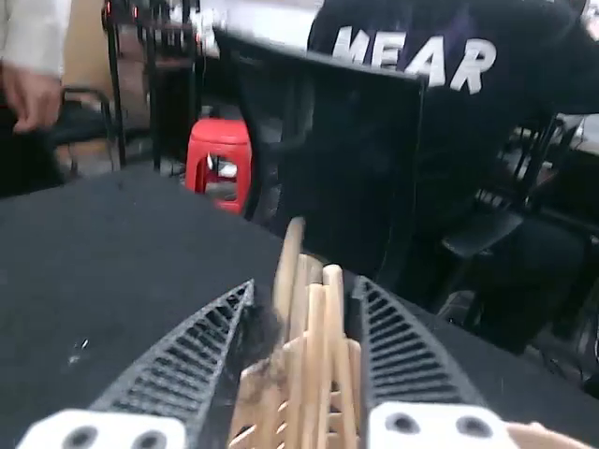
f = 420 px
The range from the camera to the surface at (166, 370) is 9.0 cm.
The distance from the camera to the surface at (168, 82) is 195.6 cm.
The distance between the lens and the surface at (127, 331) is 37.2 cm.
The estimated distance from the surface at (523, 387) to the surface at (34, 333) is 40.9 cm.
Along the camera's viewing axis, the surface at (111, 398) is 8.2 cm out.
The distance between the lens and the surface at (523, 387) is 34.6 cm.
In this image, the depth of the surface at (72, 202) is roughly 53.7 cm.
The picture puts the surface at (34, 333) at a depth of 36.2 cm.
